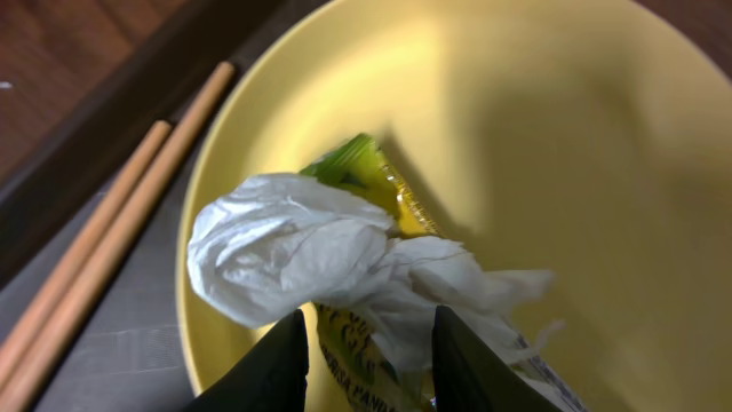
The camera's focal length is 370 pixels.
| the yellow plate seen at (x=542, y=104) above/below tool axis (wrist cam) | 1.9 inches up |
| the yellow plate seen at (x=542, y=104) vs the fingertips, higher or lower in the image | higher |
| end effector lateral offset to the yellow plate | 2.6 inches to the right |
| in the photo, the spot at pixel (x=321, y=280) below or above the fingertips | above |
